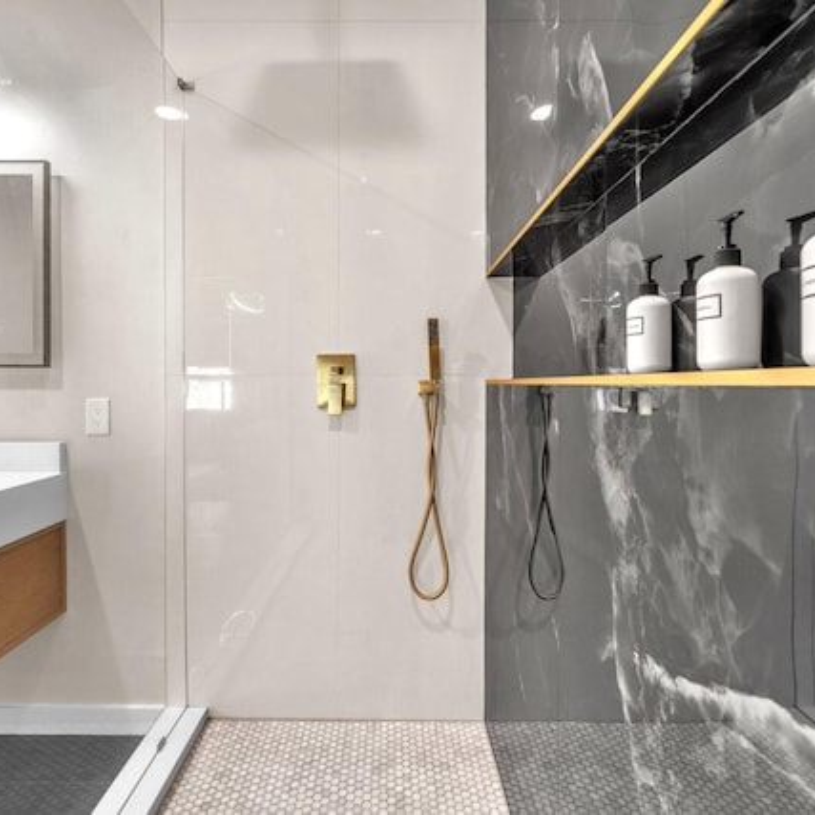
I'd like the distance from the camera to the gold shower hose at (432, 493). Reply in plain English.
Somewhere near 2.29 m.
how far is the spot at (474, 37) from the gold shower hose at (432, 493) in real life
Reply in plain English.
It comes to 1.49 m.
From where this photo was taken, how far away is the spot at (789, 83)? Reply in plain English.
It's roughly 0.91 m from the lens.
Please give distance of the spot at (294, 199) from the spot at (115, 539). Reply in plain English.
My estimate is 1.24 m.
depth of the spot at (474, 37)
Reply in plain English.
2.29 m from the camera.
The spot at (115, 539) is how far from the camera? Reply in plain English.
Around 2.25 m.
I want to know how far the spot at (294, 199) is from the camera. Reply in plain English.
Estimated at 2.30 m.
